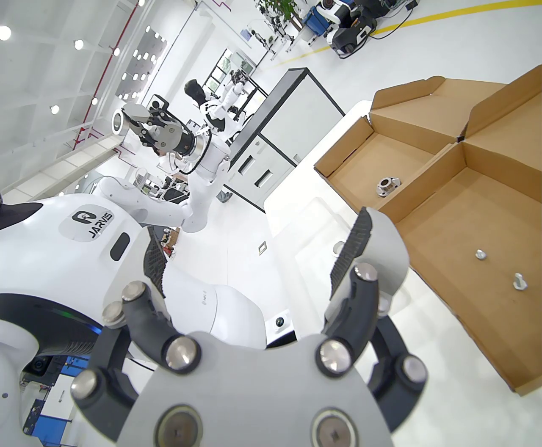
Any idea how far the spot at x=382, y=311 is from the spot at x=42, y=319, in cm?
=> 42.7
Depth estimate for the spot at x=382, y=311, please. [cm]
=> 7.3
Which of the two, the spot at x=360, y=254 or the spot at x=246, y=226, is further from the camera?
=> spot at x=246, y=226
How distant is the spot at x=100, y=95 from the spot at x=437, y=92, in cm?
=> 645.7
What is the depth value of the spot at x=100, y=95, in cm?
=> 465.5
Find how much deeper the spot at x=399, y=82 is than the spot at x=42, y=319 in this image. [cm]
=> 153.3
What distance is the spot at x=437, y=92 from the camera at, in cm?
=> 57.5
